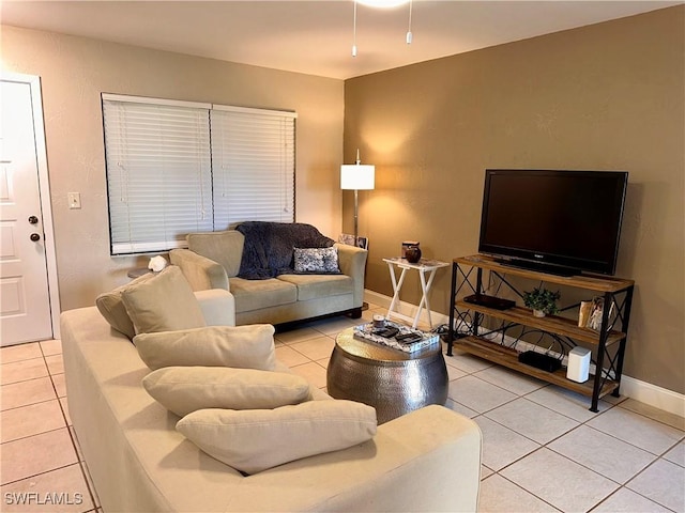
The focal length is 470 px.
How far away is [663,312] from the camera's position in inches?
115

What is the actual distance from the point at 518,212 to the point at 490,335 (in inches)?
45.1

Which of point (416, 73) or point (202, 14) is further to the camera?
point (416, 73)

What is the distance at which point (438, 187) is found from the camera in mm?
4301

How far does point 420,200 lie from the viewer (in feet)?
14.8

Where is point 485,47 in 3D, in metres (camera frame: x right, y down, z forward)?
(1.15, -1.68, 3.74)

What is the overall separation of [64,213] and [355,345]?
2714 mm

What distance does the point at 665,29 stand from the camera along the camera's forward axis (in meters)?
2.77

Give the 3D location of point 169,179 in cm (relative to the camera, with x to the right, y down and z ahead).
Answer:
(-157, -70, 424)

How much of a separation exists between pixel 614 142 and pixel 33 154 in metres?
4.20

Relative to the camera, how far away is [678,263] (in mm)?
2822

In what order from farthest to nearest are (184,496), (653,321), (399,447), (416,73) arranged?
(416,73)
(653,321)
(399,447)
(184,496)

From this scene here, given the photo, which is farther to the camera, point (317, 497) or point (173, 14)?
point (173, 14)

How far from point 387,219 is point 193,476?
396cm

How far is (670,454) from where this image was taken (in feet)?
8.13

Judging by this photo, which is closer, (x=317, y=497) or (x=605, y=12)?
(x=317, y=497)

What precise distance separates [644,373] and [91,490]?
326cm

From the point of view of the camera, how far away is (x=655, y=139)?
2869 mm

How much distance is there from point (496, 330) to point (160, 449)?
321 cm

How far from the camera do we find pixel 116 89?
153 inches

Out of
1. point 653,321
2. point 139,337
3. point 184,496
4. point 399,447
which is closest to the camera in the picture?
point 184,496

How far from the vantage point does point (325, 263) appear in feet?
14.6

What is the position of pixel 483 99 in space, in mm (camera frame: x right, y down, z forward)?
(1156, -1288, 3834)
